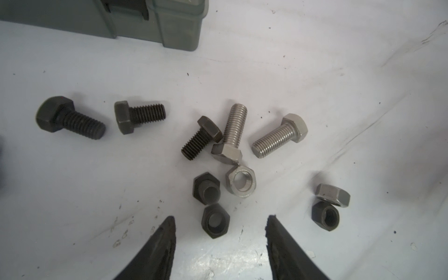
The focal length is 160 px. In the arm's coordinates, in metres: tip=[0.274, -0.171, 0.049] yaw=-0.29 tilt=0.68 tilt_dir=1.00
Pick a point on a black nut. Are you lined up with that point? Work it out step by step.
Black nut: at (215, 224)
Going straight down, the gripper lands at: (211, 213)
Gap right in the picture ≈ 0.005 m
Gap up in the picture ≈ -0.011 m
Picture right, in the arm's axes = (cos(yaw), sin(yaw)) = (cos(-0.29), sin(-0.29)) = (0.958, -0.286)
Picture up, in the arm's axes = (-sin(yaw), cos(yaw)) = (0.286, 0.958)
Move = gap right × picture right + gap up × picture up = 0.005 × (0.958, -0.286) + (-0.011) × (0.286, 0.958) = (0.002, -0.012) m
Target = tip + move = (0.274, -0.171) + (0.002, -0.012) = (0.276, -0.183) m
Distance to move = √(0.002² + (-0.012)²) = 0.012 m
Lined up (within 0.02 m)? 0.012 < 0.02, so yes
